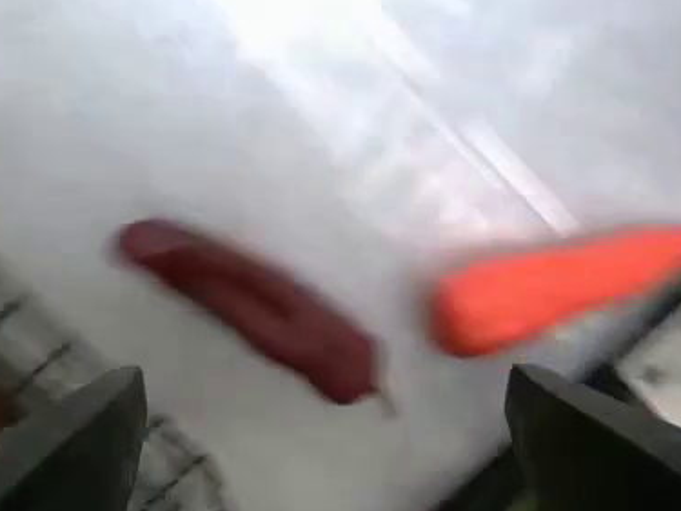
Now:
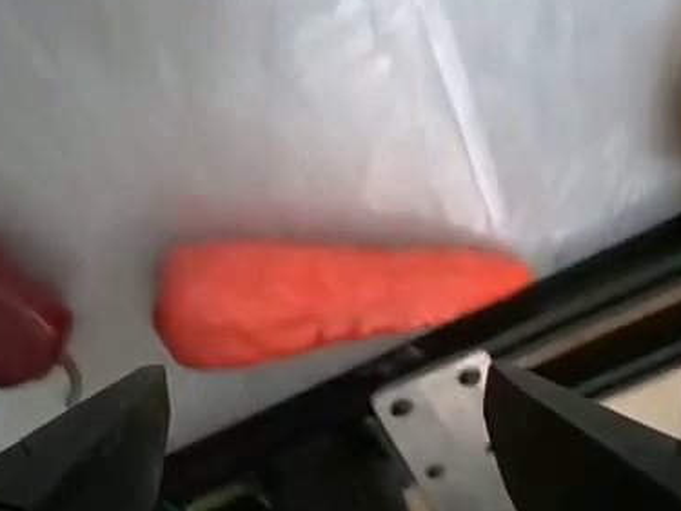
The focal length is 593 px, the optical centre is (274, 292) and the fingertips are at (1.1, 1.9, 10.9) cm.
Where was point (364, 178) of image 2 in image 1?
[547, 200]
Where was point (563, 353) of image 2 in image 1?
out of view
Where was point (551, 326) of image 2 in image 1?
out of view
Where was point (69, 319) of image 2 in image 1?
[377, 343]
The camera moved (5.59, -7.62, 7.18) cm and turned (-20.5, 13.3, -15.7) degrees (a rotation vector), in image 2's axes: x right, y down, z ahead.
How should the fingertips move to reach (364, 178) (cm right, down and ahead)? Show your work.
Same point in image 1: (547, 200)
Lens distortion: small
Corrected for the turn = (547, 200) rotated by (20.5, -13.3, 15.7) degrees = (457, 45)
Disparity in y = 45 - 178 = -133 px
Pixels from centre = 45 - 292 = -247 px
Depth = (focal length × move down - pixels from centre × move ahead) / disparity = (593 × (-7.62) - (-247) × 7.18) / (-133) = (-4518.66 - (-1773.46)) / (-133) = -2745.2 / (-133) = 20.6 cm
Right of the camera = (x - centre x) × depth / focal length = (364 - 274) × 20.6 / 593 = 3.1 cm
Down from the camera = (y - centre y) × depth / focal length = (178 - 292) × 20.6 / 593 = -4.0 cm
Offset = (right, down, depth) - fingertips = (3.1, -4.0, 20.6) - (1.1, 1.9, 10.9) = (2.0, -5.9, 9.7) cm
Would closing now pinch that exact spot? no
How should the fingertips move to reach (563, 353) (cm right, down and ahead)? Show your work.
Same point in image 1: out of view, so can't triangulate
Estimated depth ≈ 26.0 cm
Right of the camera = (x - centre x) × depth / focal length = (563 - 274) × 26.0 / 593 = 12.7 cm
Down from the camera = (y - centre y) × depth / focal length = (353 - 292) × 26.0 / 593 = 2.7 cm
Offset = (right, down, depth) - fingertips = (12.7, 2.7, 26.0) - (1.1, 1.9, 10.9) = (11.6, 0.8, 15.1) cm
Would closing now pinch that exact spot? no
